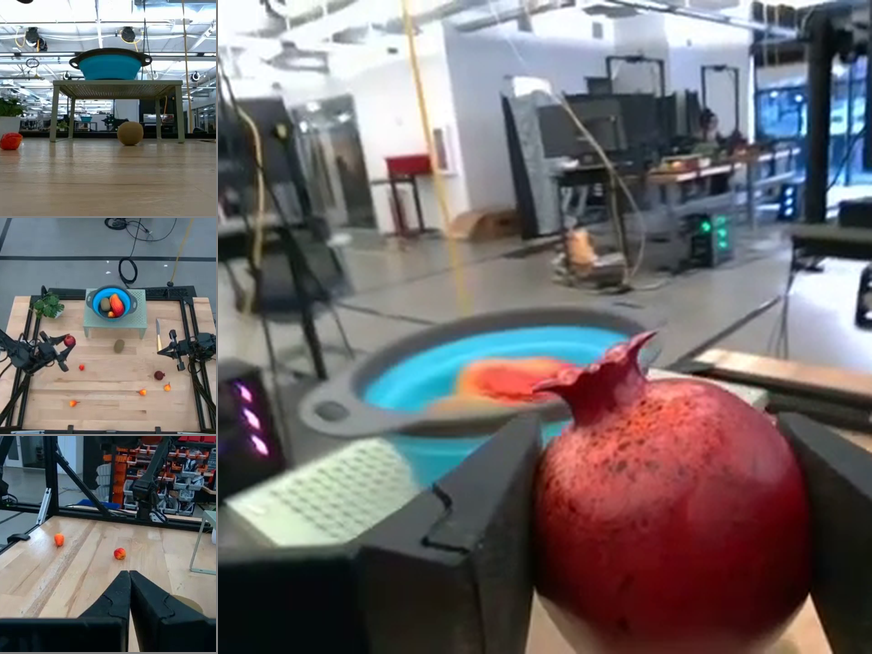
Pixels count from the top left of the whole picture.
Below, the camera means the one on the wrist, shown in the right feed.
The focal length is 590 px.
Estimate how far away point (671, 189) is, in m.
4.52
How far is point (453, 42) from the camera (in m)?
5.16
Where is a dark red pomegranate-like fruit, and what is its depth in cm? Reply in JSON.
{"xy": [669, 509], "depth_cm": 7.6}
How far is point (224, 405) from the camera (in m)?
2.19
